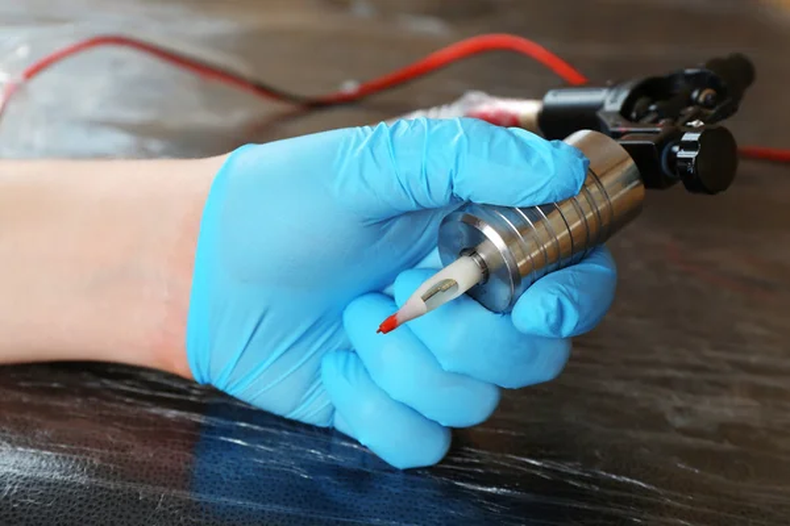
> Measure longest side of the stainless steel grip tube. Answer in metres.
approx. 0.059 metres
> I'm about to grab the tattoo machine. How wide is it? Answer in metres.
approx. 0.045 metres
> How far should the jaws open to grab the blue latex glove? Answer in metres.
approx. 0.105 metres
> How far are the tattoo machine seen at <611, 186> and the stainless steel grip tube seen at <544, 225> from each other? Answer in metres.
approx. 0.026 metres
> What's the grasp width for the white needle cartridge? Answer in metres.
approx. 0.008 metres
